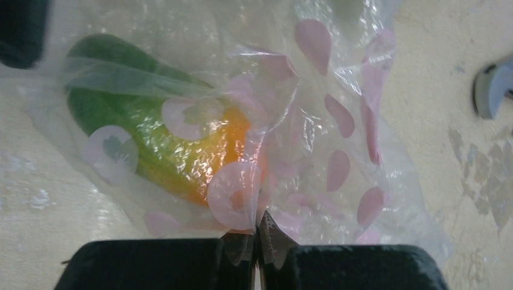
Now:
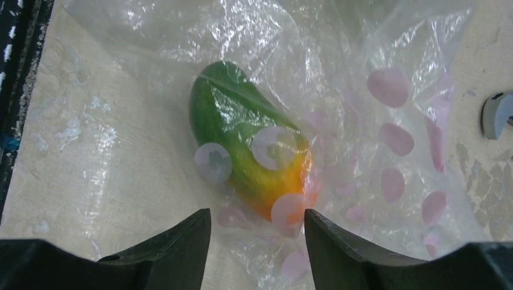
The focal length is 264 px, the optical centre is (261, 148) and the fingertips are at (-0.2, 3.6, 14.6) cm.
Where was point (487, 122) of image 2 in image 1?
[481, 99]
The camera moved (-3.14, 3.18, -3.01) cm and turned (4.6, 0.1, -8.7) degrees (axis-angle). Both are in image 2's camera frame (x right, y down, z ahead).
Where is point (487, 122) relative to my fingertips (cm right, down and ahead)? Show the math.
Same point in image 1: (481, 99)
Lens distortion: small
With the camera's turn undone = (481, 99) rotated by (-4.6, -0.1, 8.7) degrees = (482, 154)
Shift in y = 154 − 122 = 32 px
Pixels from centre = 154 − 148 = 6 px
Depth = (focal length × move down − pixels from centre × move ahead) / shift = (264 × 3.18 − 6 × (-3.01)) / 32 = (839.52 − (-18.06)) / 32 = 857.58 / 32 = 26.8 cm
Right of the camera ≈ 23.4 cm
Down from the camera ≈ -2.7 cm
Offset = (right, down, depth) − fingertips = (23.4, -2.7, 26.8) − (-0.2, 3.6, 14.6) = (23.6, -6.3, 12.2) cm
If I closed now, would that point be between the fingertips? no
